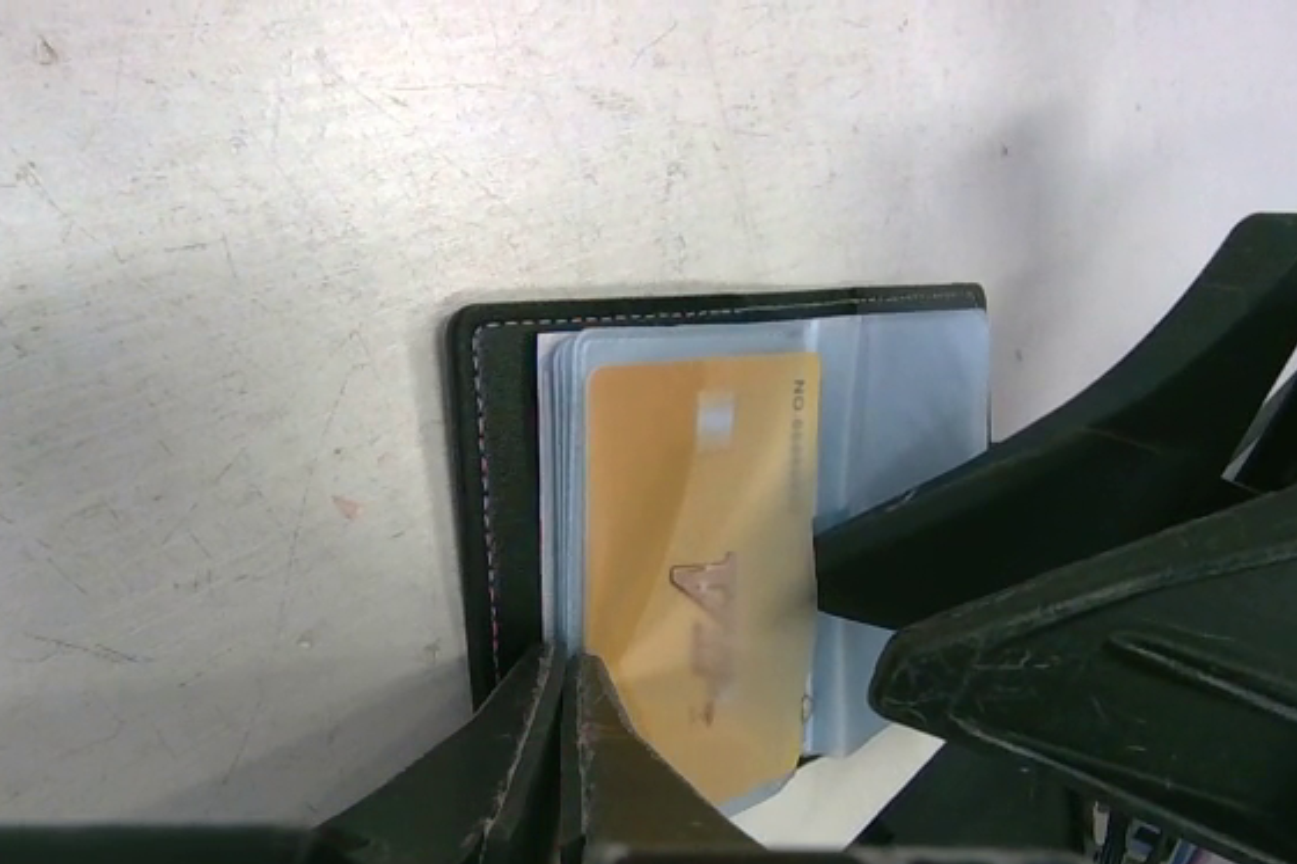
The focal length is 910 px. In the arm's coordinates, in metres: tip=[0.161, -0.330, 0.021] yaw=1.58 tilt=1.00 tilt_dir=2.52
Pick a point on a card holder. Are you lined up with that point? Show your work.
Card holder: pixel (489, 337)
Spot straight below the gripper: (536, 662)
Gap right in the image ≈ -0.012 m
Gap up in the image ≈ 0.053 m
Image right, in the arm's axes = (cos(yaw), sin(yaw)) = (cos(1.58), sin(1.58)) = (-0.009, 1.000)
Image up, in the arm's axes = (-sin(yaw), cos(yaw)) = (-1.000, -0.009)
Move = gap right × image right + gap up × image up = -0.012 × (-0.009, 1.000) + 0.053 × (-1.000, -0.009) = (-0.053, -0.012) m
New position = tip + move = (0.161, -0.330) + (-0.053, -0.012) = (0.108, -0.342) m
Distance to move = √((-0.053)² + (-0.012)²) = 0.054 m
Lined up (within 0.02 m)? 0.054 ≥ 0.02, so no
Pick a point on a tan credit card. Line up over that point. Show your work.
Tan credit card: pixel (700, 485)
Spot straight below the gripper: (536, 662)
Gap right in the image ≈ 0.026 m
Gap up in the image ≈ 0.030 m
Image right, in the arm's axes = (cos(yaw), sin(yaw)) = (cos(1.58), sin(1.58)) = (-0.009, 1.000)
Image up, in the arm's axes = (-sin(yaw), cos(yaw)) = (-1.000, -0.009)
Move = gap right × image right + gap up × image up = 0.026 × (-0.009, 1.000) + 0.030 × (-1.000, -0.009) = (-0.030, 0.026) m
New position = tip + move = (0.161, -0.330) + (-0.030, 0.026) = (0.131, -0.304) m
Distance to move = √((-0.030)² + 0.026²) = 0.040 m
Lined up before the move (within 0.02 m)? 0.040 ≥ 0.02, so no
